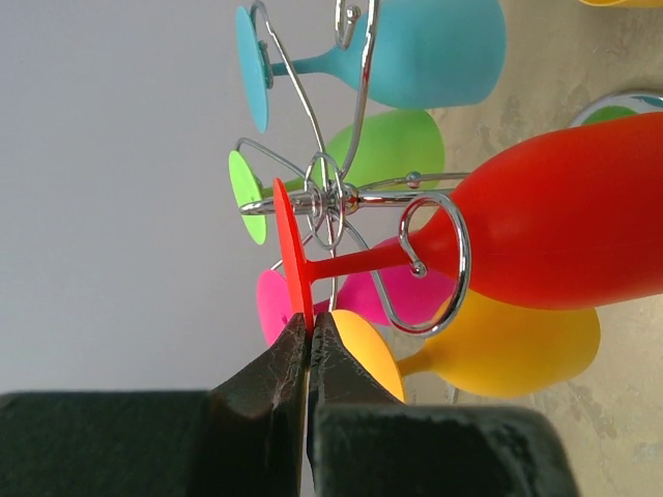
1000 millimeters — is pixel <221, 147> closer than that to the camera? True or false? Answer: true
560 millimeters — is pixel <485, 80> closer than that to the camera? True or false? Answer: true
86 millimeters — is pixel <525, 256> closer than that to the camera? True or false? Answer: false
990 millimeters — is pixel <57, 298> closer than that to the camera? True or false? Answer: true
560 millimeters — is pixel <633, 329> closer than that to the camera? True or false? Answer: true
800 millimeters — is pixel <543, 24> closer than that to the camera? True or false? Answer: true
